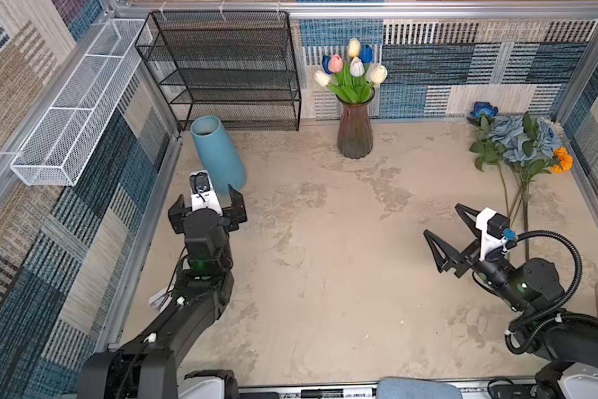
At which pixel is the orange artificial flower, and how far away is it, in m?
(565, 162), 1.098 m
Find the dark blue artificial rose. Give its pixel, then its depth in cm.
(481, 109), 121.0 cm
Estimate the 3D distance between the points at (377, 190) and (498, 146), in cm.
34.6
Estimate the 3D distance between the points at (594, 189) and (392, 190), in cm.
57.4
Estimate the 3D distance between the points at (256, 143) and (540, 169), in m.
0.802
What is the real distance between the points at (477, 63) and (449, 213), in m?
0.439
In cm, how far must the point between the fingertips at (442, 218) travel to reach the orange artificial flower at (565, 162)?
52.6
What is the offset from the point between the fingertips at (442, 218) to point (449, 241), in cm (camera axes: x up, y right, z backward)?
-3.3, 0.0, 6.4
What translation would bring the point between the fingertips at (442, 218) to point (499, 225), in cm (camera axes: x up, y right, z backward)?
0.6, 6.6, 12.8
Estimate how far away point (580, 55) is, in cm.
112.4
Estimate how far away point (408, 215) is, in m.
1.013
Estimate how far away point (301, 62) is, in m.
1.122
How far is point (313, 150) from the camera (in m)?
1.171
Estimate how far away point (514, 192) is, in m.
1.068
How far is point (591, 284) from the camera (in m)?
0.914
